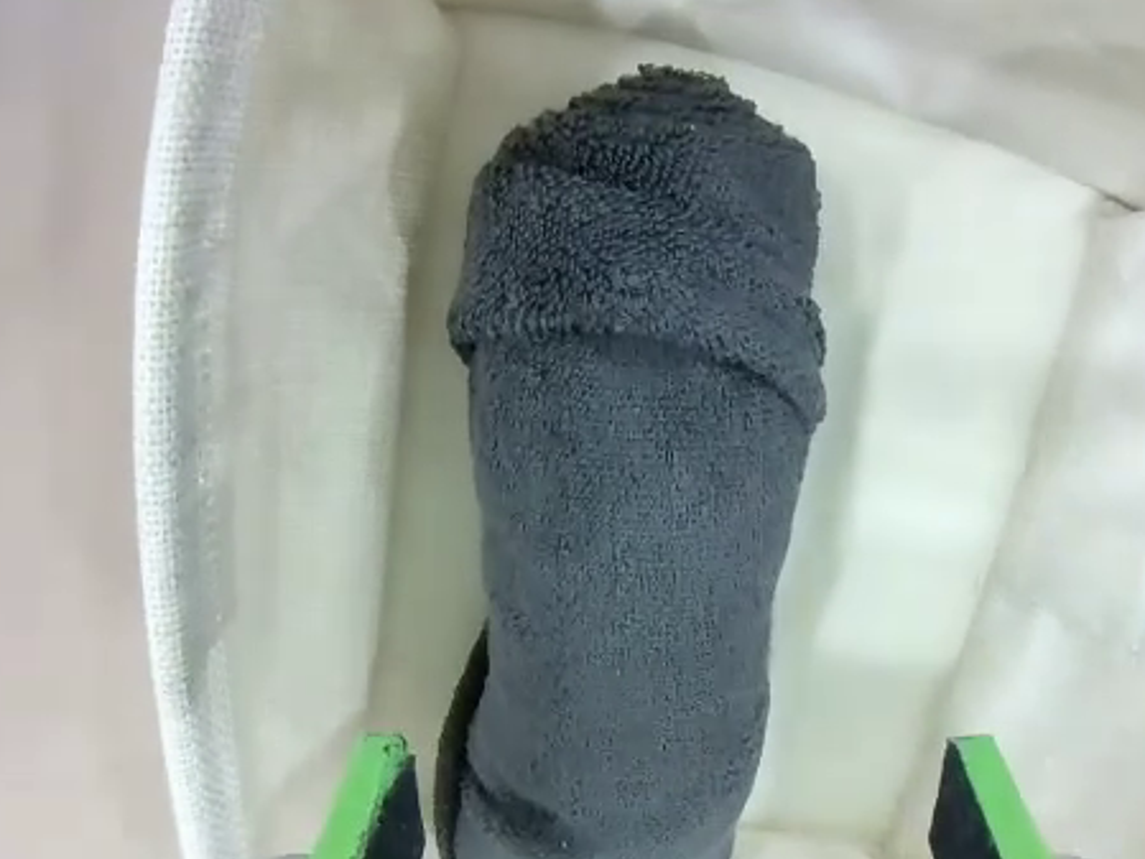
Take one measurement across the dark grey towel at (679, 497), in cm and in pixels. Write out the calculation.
Real size ≈ 6.8 cm
Edges: (478, 492), (797, 500)
Apparent size = √((797 − 478)² + (500 − 492)²) = 319 px
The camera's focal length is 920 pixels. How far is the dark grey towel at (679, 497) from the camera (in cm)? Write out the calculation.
Depth = focal length × real size ÷ apparent size = 920 × 6.8 ÷ 319 = 19.6 cm
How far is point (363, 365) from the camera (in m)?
0.20
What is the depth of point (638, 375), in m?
0.17
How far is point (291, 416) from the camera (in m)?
0.17
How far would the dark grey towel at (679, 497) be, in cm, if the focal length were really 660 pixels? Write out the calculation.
Depth = focal length × real size ÷ apparent size = 660 × 6.8 ÷ 319 = 14.1 cm
